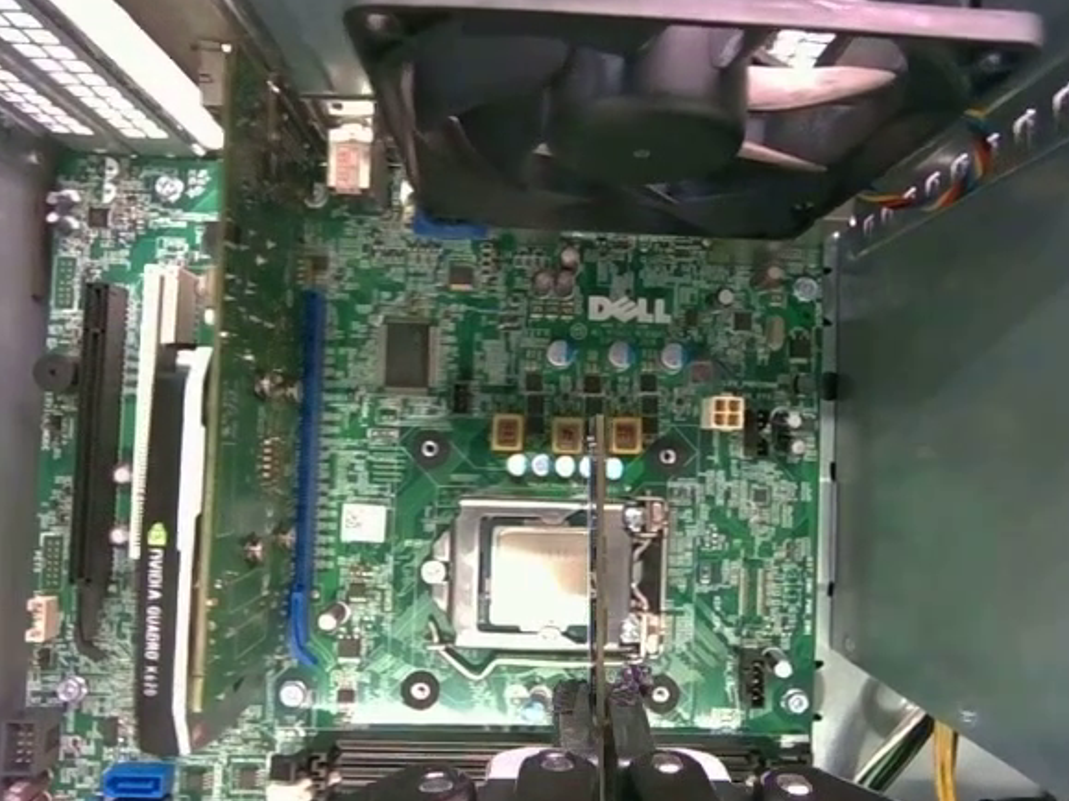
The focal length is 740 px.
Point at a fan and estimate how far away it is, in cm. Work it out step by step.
Location: (691, 104)
Edge pixels: (379, 104), (970, 104)
Size in the image = 970 - 379 = 591 px
Actual size: about 9.3 cm
Depth = focal length * actual size / size in the image = 740 * 9.3 / 591 = 11.6 cm
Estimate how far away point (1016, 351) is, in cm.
15.6
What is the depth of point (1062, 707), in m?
0.140
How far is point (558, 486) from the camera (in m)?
0.228
